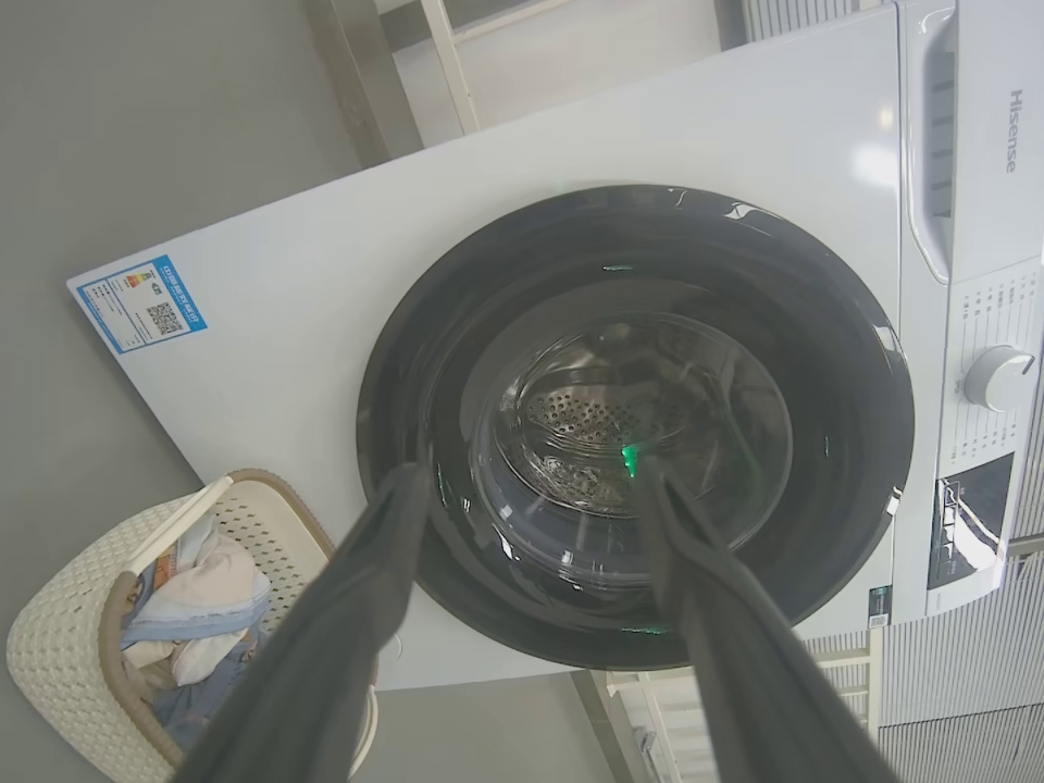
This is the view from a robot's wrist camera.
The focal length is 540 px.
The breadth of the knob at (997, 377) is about 5.4 cm.
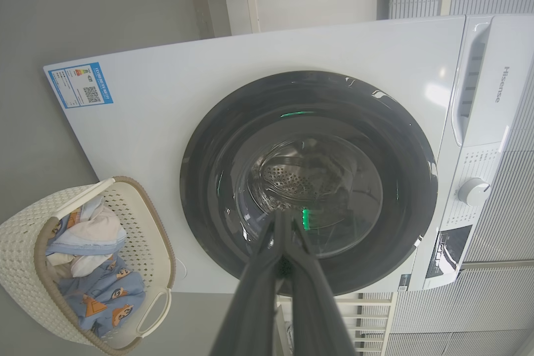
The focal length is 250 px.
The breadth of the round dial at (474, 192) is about 5.3 cm.
